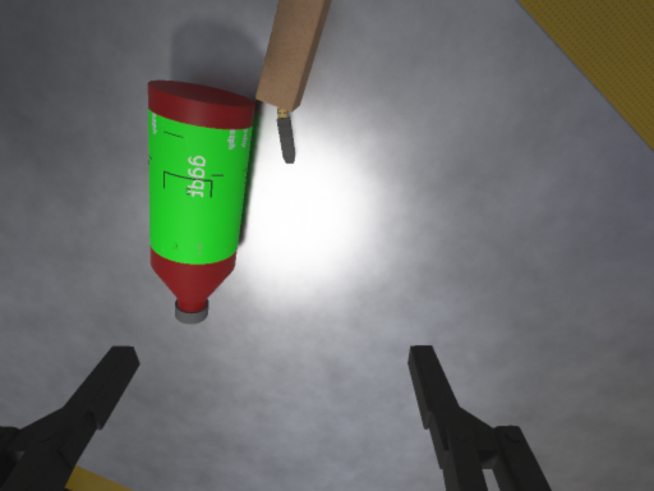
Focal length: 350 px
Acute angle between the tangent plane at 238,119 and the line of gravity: 29 deg
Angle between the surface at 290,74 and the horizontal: 0 deg
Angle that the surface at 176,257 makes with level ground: 1 deg
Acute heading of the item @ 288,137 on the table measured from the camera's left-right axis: 84 deg
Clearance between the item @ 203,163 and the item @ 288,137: 0.021 metres
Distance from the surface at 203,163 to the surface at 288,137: 0.077 metres
